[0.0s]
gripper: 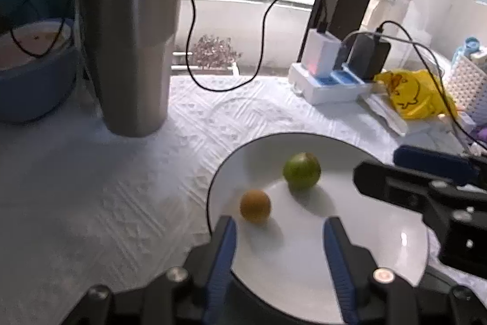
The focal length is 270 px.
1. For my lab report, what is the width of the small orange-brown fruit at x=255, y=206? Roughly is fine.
2 centimeters
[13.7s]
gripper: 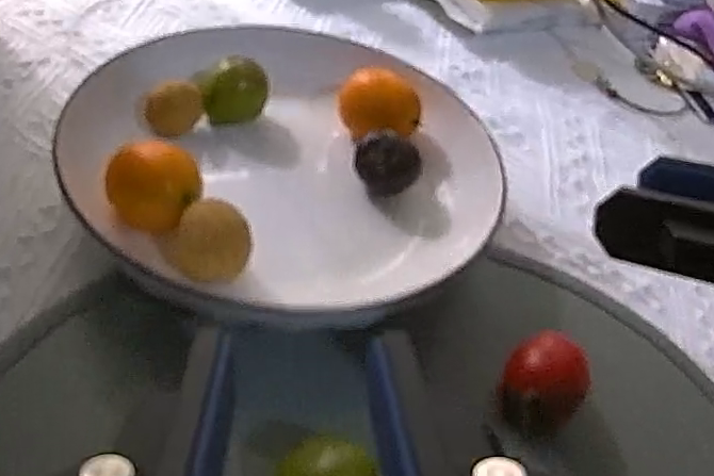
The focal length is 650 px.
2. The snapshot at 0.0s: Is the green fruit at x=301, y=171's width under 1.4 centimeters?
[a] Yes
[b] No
[b] No
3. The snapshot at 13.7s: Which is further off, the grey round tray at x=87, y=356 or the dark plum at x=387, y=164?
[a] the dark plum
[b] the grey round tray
[a] the dark plum
